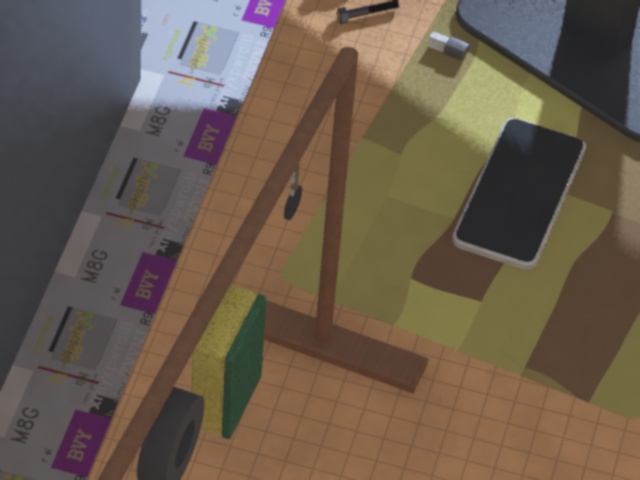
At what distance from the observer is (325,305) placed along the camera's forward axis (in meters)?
2.123

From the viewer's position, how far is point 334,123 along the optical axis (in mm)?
1972

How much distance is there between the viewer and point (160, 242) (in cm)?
305.5

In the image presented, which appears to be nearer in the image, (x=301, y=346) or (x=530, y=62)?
(x=301, y=346)

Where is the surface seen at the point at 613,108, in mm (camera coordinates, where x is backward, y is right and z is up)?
(-2328, 239, 107)

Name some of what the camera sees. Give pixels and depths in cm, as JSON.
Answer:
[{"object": "phone", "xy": [519, 193], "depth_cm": 226.7}, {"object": "sponge", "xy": [230, 360], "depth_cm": 177.6}]

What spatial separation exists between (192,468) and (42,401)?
0.843 metres

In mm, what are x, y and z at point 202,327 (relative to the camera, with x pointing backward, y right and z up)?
(-1764, -72, -54)

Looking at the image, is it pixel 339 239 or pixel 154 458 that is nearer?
pixel 154 458

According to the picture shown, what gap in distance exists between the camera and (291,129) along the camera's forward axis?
2308mm

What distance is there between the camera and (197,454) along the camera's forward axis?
2.101m

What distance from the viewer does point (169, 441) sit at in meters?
1.732

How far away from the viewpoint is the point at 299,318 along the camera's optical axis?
7.124 ft

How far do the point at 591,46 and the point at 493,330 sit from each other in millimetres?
307

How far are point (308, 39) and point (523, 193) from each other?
0.238 meters

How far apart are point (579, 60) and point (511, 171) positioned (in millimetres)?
137

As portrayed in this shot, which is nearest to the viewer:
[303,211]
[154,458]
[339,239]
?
[154,458]

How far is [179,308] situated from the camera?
2186mm
